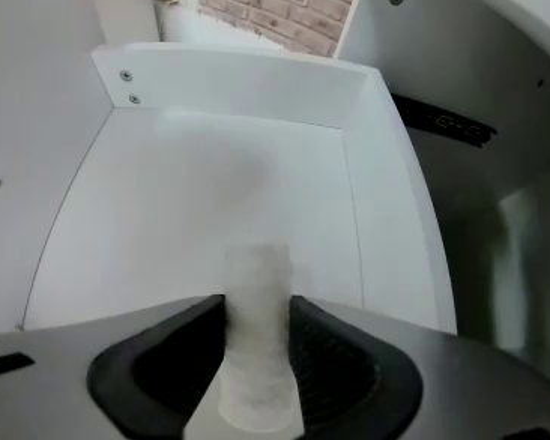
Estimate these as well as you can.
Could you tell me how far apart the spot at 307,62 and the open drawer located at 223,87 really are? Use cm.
9.1 cm
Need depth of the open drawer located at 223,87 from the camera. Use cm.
20.8 cm
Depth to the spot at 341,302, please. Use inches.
7.1 in
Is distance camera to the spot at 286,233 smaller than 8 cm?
no
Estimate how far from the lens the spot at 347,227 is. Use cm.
20.8 cm
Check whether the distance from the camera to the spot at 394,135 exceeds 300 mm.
no
